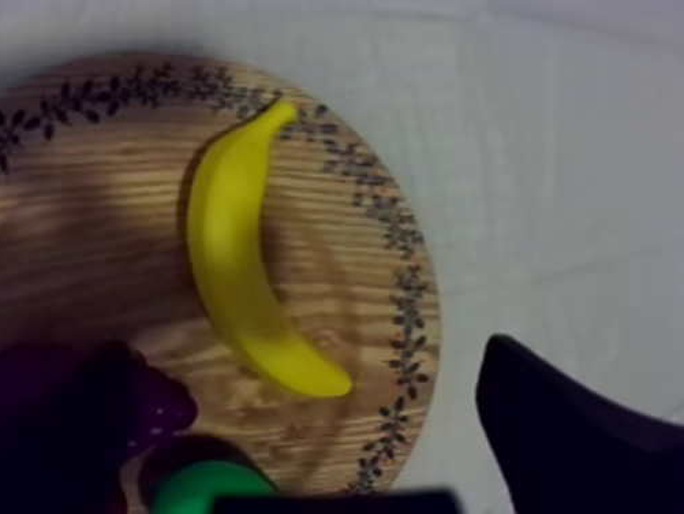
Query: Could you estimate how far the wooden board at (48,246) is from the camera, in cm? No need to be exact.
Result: Depth: 24 centimetres.
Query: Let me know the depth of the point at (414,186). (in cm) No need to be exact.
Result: Approximately 32 centimetres.
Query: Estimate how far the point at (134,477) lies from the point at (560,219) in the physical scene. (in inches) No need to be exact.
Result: Around 13 inches, point to point.
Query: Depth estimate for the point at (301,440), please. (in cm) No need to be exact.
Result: I'd say 30 centimetres.
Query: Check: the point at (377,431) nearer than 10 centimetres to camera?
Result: nope
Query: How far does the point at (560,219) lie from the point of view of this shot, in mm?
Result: I'd estimate 363 millimetres.
